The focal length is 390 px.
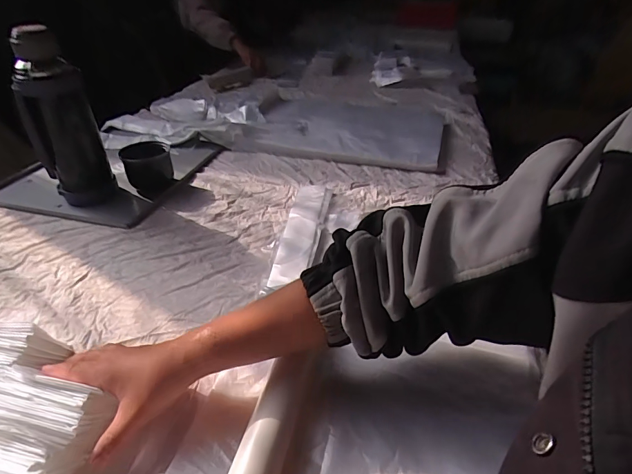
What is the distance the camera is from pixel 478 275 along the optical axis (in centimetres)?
26.4

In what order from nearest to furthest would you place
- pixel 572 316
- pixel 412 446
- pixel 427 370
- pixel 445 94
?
pixel 572 316 → pixel 412 446 → pixel 427 370 → pixel 445 94

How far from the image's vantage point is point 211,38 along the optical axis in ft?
4.770

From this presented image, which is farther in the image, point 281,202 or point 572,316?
point 281,202

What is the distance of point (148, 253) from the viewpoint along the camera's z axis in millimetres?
577

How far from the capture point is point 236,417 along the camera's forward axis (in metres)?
0.359

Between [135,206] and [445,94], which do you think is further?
[445,94]

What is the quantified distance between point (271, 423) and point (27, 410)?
20.3 cm

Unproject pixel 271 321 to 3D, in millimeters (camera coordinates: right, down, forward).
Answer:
(-38, 73, 330)

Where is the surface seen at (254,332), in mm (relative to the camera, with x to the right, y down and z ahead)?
(-53, 83, 330)

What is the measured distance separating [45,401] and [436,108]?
114.3cm

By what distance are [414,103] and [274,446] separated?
110.4cm

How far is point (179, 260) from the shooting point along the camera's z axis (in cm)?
56.6

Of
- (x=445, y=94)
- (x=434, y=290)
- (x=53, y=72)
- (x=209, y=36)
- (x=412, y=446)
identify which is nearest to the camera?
(x=434, y=290)

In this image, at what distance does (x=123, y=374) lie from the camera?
32.4 centimetres

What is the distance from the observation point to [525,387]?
1.276 ft

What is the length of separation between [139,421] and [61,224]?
0.463 m

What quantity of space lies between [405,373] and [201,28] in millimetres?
1471

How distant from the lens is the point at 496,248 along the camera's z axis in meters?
0.249

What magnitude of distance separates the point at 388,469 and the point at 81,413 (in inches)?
10.42

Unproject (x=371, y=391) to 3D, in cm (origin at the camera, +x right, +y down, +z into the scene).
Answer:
(5.5, 15.6, 38.6)

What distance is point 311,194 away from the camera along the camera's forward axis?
0.707 metres

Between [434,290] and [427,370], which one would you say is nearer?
[434,290]
